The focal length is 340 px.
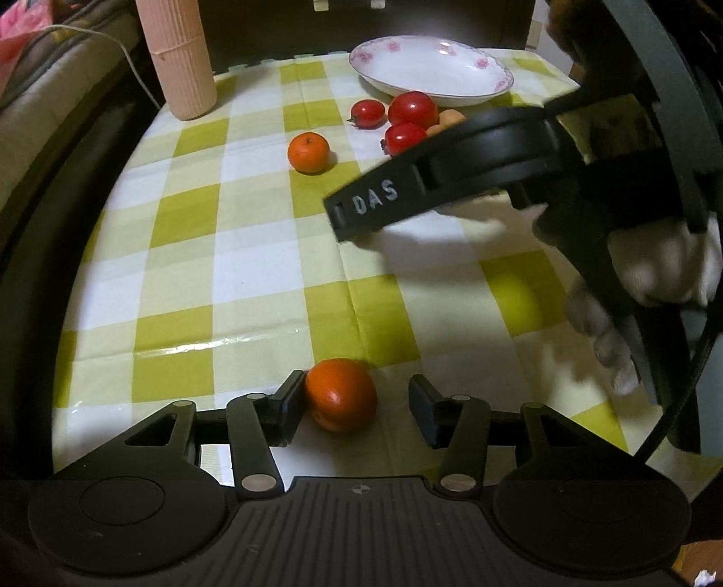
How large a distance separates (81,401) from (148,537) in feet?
0.58

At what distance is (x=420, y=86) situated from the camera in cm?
30.3

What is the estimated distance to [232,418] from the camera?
90 millimetres

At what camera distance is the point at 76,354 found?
163 millimetres

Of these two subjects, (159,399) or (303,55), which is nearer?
(159,399)

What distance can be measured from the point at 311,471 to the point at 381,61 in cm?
40.8

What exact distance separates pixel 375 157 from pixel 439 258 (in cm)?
10.8

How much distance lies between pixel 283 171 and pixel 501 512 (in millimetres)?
253

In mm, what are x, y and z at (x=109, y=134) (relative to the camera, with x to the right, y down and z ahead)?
(-265, -181, 248)

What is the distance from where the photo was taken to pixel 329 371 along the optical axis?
143 millimetres

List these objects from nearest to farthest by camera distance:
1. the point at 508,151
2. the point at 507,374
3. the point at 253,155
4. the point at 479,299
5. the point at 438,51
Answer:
the point at 508,151, the point at 507,374, the point at 479,299, the point at 253,155, the point at 438,51

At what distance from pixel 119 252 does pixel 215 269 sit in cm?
9.1

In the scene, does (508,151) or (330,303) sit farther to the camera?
(330,303)

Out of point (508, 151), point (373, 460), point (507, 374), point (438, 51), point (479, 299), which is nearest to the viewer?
point (508, 151)

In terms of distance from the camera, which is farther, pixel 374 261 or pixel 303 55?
pixel 303 55

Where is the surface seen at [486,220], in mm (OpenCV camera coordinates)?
(89, -60, 221)

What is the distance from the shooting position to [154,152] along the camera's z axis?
0.858ft

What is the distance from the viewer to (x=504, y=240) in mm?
212

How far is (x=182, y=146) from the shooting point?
10.40 inches

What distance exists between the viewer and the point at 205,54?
0.24 meters

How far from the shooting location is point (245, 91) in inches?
12.29

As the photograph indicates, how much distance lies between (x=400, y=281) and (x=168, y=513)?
0.17 meters

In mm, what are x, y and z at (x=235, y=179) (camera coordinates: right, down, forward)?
(-97, -98, 238)
